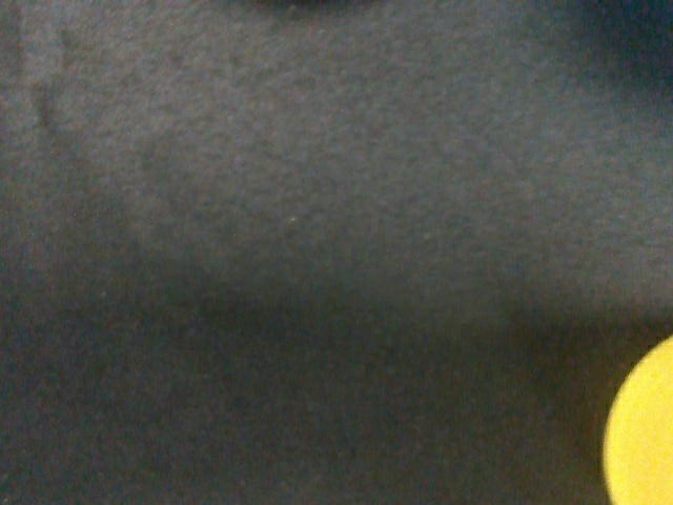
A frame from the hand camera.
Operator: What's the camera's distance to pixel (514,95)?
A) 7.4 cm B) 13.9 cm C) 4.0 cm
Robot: B
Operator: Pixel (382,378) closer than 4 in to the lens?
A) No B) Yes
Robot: A
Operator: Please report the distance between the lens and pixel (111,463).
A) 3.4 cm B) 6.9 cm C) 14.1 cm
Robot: C
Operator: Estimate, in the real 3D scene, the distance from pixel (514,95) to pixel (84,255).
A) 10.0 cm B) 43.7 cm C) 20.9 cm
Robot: A
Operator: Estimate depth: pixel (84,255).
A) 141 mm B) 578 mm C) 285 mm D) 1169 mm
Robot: A
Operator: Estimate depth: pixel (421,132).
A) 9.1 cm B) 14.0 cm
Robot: B
